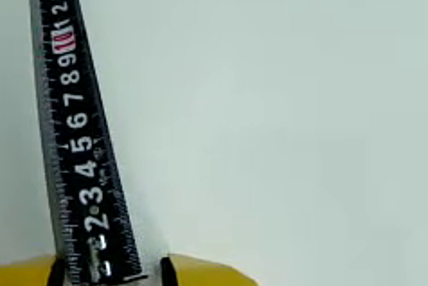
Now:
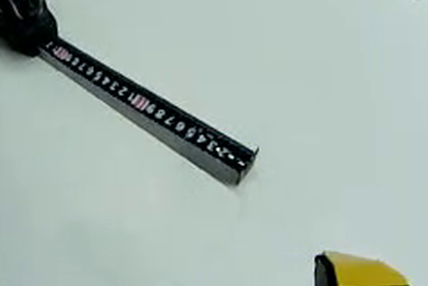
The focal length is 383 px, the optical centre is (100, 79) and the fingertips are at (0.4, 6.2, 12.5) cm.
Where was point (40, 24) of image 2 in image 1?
out of view
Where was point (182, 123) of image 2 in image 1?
[77, 96]
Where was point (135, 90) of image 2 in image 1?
[73, 18]
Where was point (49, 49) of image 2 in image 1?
out of view
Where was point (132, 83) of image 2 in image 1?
[76, 6]
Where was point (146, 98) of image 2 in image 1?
[75, 37]
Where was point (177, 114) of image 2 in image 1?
[84, 80]
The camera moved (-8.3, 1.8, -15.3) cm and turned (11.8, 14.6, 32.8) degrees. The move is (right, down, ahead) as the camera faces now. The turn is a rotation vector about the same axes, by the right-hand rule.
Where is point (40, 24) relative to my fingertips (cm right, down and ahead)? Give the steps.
In image 1: out of view, so can't triangulate
Depth by eye ≈ 36.2 cm
Right of the camera ≈ -5.8 cm
Down from the camera ≈ -5.4 cm
From the fingertips = (right, down, depth) - fingertips = (-5.8, -5.4, 36.2) - (0.4, 6.2, 12.5) = (-6.2, -11.6, 23.7) cm
Between the fingers? no
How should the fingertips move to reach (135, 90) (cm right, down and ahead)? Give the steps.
In image 1: (73, 18)
Lens distortion: small
Corrected for the turn = (73, 18) rotated by (-11.8, -14.6, -32.8) degrees = (-32, 146)
Shift in x = -32 - 135 = -167 px
Pixels from centre = -32 - 100 = -132 px
Depth = (focal length * move right - pixels from centre * move ahead) / shift = (383 * (-8.3) - (-132) * (-15.3)) / (-167) = (-3178.9 - 2019.6) / (-167) = -5198.5 / (-167) = 31.1 cm
Right of the camera = (x - centre x) * depth / focal length = (135 - 100) * 31.1 / 383 = 2.8 cm
Down from the camera = (y - centre y) * depth / focal length = (90 - 79) * 31.1 / 383 = 0.9 cm
From the fingertips = (right, down, depth) - fingertips = (2.8, 0.9, 31.1) - (0.4, 6.2, 12.5) = (2.4, -5.3, 18.6) cm
Between the fingers? no
